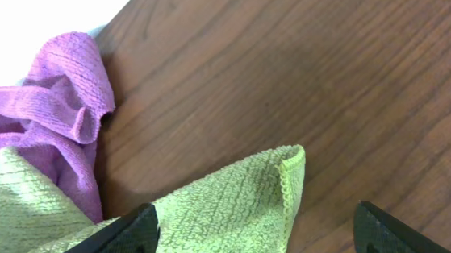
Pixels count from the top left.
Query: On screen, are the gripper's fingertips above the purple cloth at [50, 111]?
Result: No.
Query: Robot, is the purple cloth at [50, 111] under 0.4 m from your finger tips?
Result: Yes.
